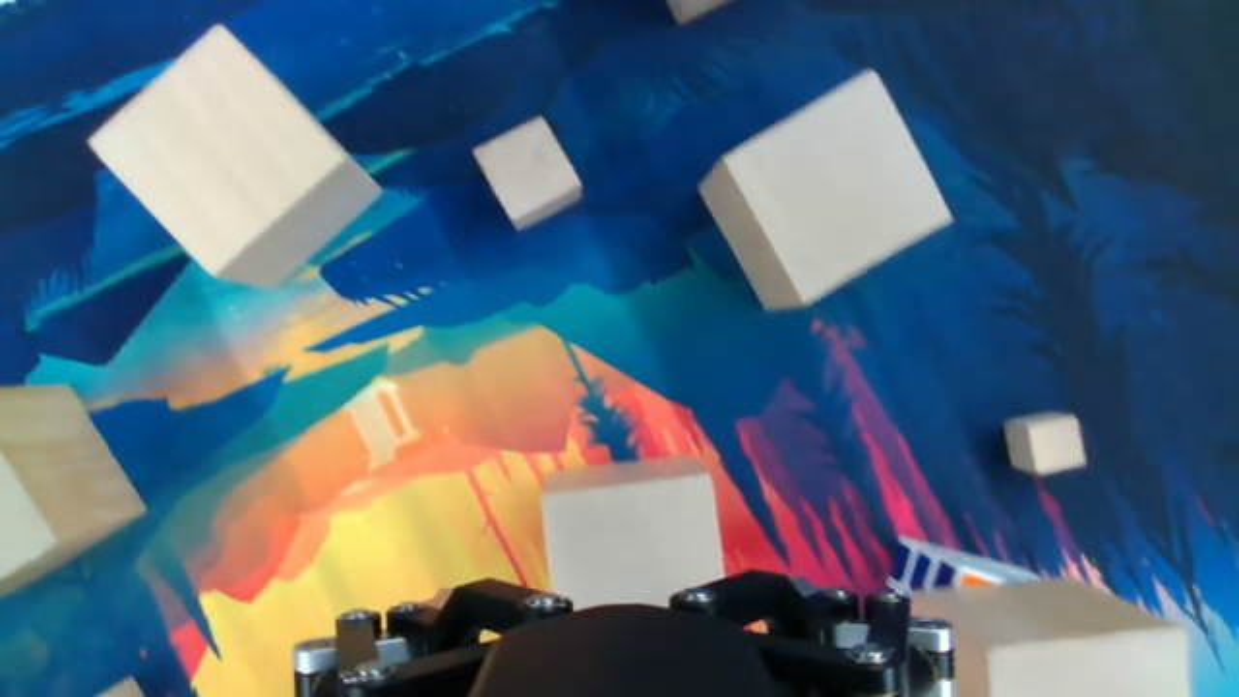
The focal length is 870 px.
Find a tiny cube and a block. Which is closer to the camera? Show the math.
Tiny cube: pixel (523, 161), depth ≈ 32.3 cm
Block: pixel (217, 148), depth ≈ 28.9 cm
Depths: 28.9 < 32.3
Closer to the camera: block
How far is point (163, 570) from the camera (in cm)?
34.7
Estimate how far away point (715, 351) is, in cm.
35.7
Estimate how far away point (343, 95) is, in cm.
34.9
